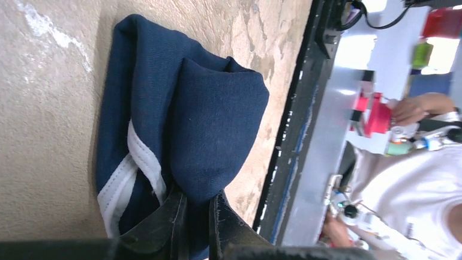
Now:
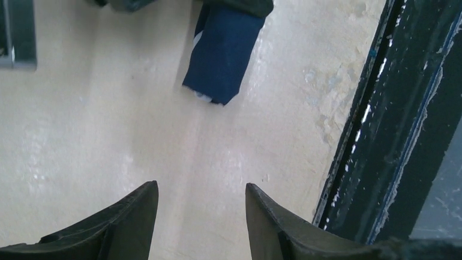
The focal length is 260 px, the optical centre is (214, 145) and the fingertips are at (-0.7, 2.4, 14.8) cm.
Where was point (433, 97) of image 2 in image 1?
[291, 183]
